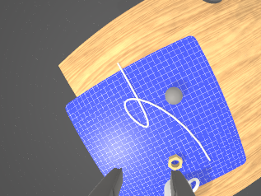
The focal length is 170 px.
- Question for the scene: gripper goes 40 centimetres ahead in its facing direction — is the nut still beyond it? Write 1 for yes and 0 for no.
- 0
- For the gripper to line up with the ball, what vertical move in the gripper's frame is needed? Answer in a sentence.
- The gripper's vertical error to the ball, expressed in its own frame, is 6.3 centimetres up.
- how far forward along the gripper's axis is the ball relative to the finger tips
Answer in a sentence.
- The gripper's remaining advance to be level with the ball is 25.0 centimetres.
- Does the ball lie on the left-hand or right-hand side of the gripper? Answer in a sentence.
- Relative to the gripper, the ball is on the right.
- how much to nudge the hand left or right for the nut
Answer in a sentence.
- Taken left-right from the claw, the nut is located 6.2 centimetres to the right.
